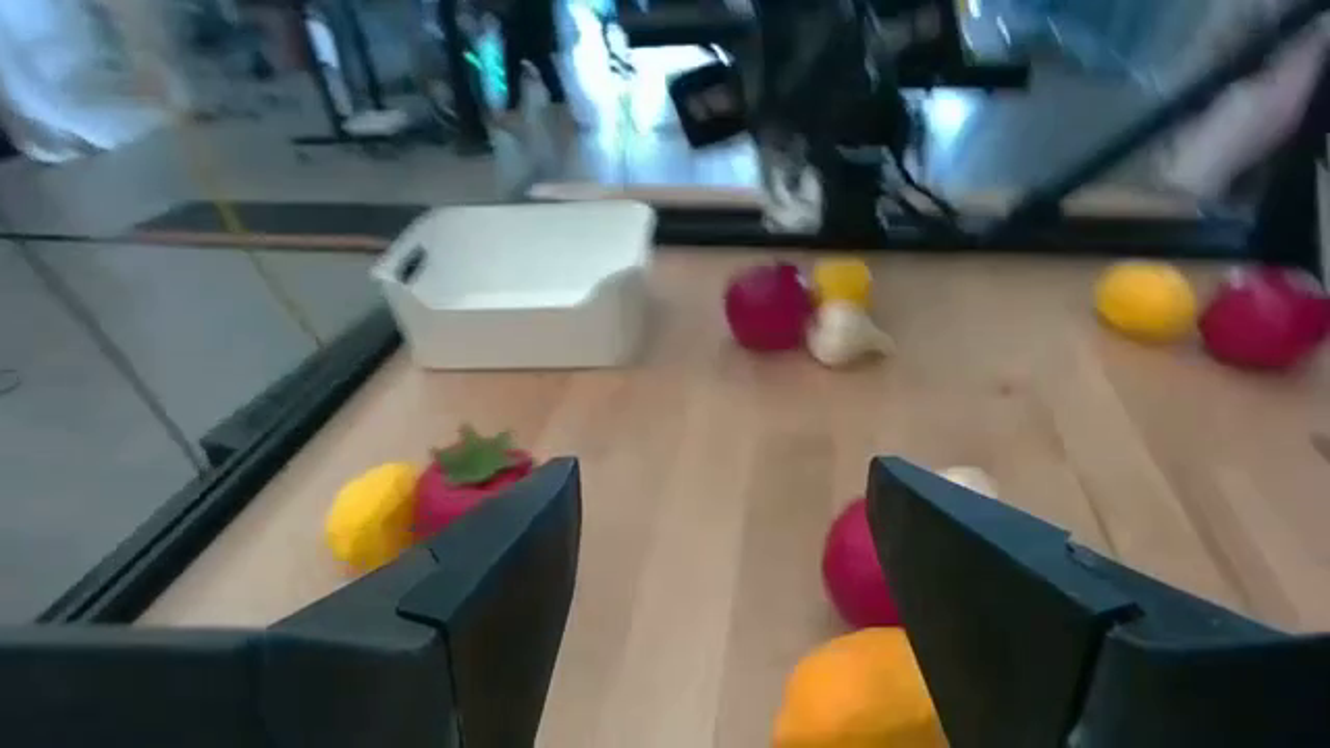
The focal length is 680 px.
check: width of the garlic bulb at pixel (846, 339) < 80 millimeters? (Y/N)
Y
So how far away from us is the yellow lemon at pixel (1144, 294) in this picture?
487 millimeters
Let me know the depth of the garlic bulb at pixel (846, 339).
482 millimeters
